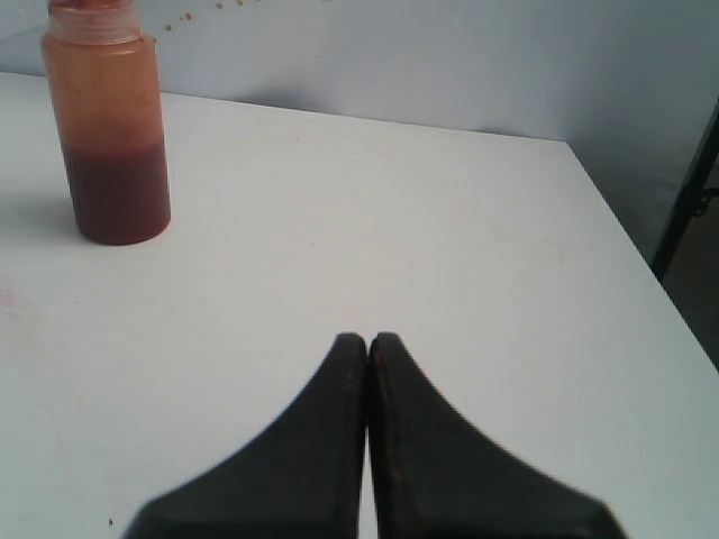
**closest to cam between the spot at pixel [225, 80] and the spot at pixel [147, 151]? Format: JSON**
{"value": "spot at pixel [147, 151]"}

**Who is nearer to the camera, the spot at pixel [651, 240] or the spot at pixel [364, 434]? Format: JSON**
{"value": "spot at pixel [364, 434]"}

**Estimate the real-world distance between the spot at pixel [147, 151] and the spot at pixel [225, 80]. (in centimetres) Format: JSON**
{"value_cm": 31.6}

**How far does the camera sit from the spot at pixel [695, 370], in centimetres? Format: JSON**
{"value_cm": 38.8}

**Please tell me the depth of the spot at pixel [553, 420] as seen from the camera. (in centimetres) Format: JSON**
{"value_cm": 33.6}

